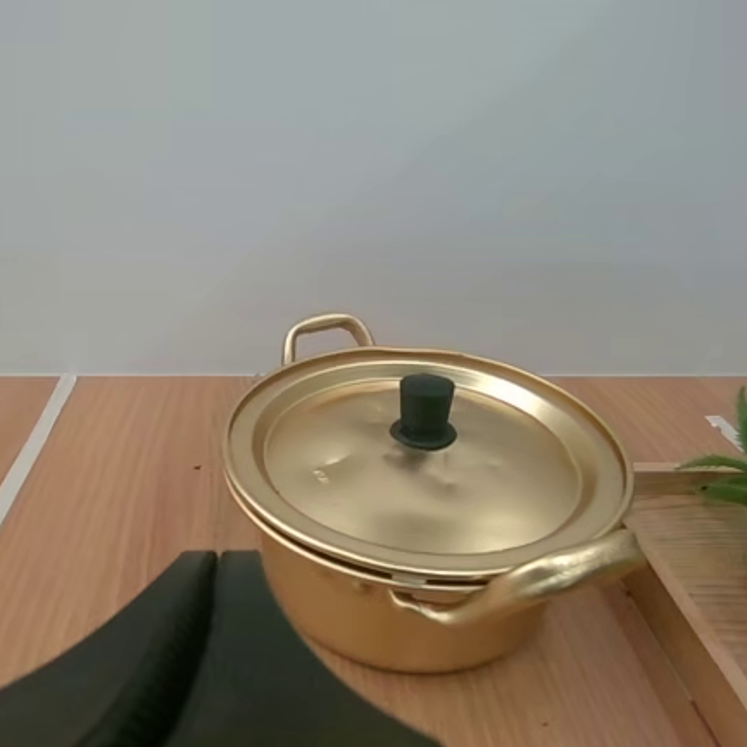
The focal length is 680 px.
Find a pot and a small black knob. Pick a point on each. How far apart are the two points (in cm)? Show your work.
Pot: at (428, 492), depth ≈ 25.8 cm
Small black knob: at (425, 430), depth ≈ 27.8 cm
Difference in the image plane ≈ 2.3 cm
Depth difference = 27.8 - 25.8 = 2.0 cm
Straight-line distance = √(difference in the image plane² + depth difference²) = √(2.3² + 2.0²) = 3.0 cm
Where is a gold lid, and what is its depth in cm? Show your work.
Position in the image: (532, 478)
Opposite edges: (238, 406), (617, 522)
Size in the image = √((617 - 238)² + (522 - 406)²) = 396 px
True size ≈ 16.4 cm
Depth = focal length · true size / size in the image = 680 · 16.4 / 396 = 28.2 cm
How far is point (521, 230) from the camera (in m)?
0.451
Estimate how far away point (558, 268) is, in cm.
46.4
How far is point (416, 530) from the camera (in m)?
0.243
